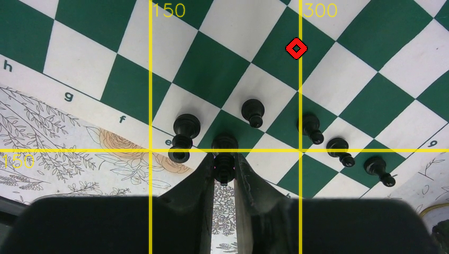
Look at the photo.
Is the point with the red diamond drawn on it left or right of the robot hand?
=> right
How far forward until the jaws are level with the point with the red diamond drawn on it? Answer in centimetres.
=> roughly 4.6 centimeters
